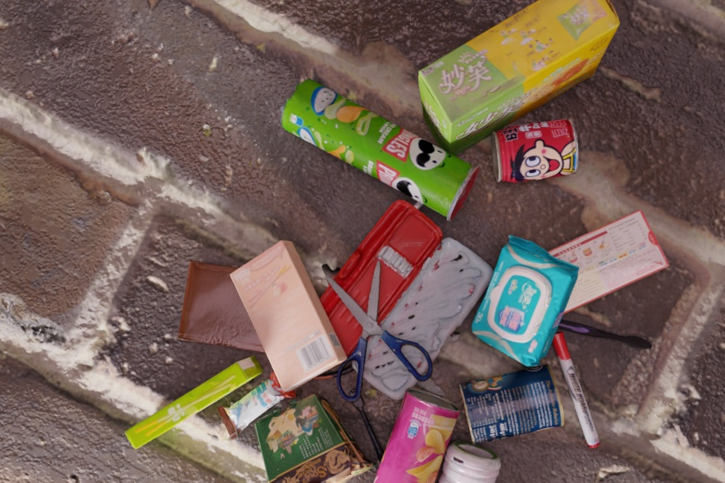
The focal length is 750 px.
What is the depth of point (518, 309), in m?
0.853
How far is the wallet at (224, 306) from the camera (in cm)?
92.7
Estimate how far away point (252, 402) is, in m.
0.914
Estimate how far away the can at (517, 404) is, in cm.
89.1
